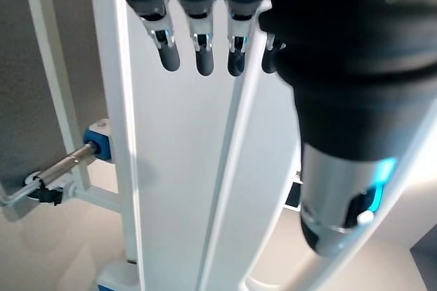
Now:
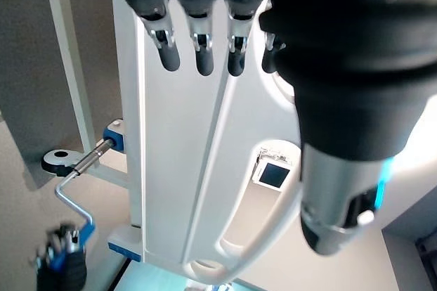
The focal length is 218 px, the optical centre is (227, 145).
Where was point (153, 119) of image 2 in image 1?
[147, 103]
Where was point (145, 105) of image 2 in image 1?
[134, 82]
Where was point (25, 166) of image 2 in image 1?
[2, 190]
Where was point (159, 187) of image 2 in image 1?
[159, 205]
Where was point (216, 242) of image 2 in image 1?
[240, 282]
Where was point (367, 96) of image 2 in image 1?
on the gripper
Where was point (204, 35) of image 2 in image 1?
on the gripper
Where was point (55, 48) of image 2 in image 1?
[40, 52]
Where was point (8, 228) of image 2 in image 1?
out of view
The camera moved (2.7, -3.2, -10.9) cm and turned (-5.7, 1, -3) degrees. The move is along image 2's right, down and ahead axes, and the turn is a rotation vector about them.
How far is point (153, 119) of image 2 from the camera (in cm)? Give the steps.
Match in image 1: (147, 103)
Lens distortion: small
Without the rotation = (147, 103) rotated by (5.7, -1, 3) degrees = (143, 75)
Disparity in y = 75 - 119 = -44 px
Pixels from centre = 75 - 145 = -70 px
Depth = (focal length × move down - pixels from centre × move ahead) / disparity = (218 × (-3.2) - (-70) × (-10.9)) / (-44) = (-697.6 - 763) / (-44) = -1460.6 / (-44) = 33.2 cm
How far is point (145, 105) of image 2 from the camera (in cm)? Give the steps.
Match in image 1: (134, 82)
Lens distortion: small
Without the rotation = (134, 82) rotated by (5.7, -1, 3) degrees = (130, 52)
Disparity in y = 52 - 105 = -53 px
Pixels from centre = 52 - 145 = -93 px
Depth = (focal length × move down - pixels from centre × move ahead) / disparity = (218 × (-3.2) - (-93) × (-10.9)) / (-53) = (-697.6 - 1013.7) / (-53) = -1711.3 / (-53) = 32.3 cm
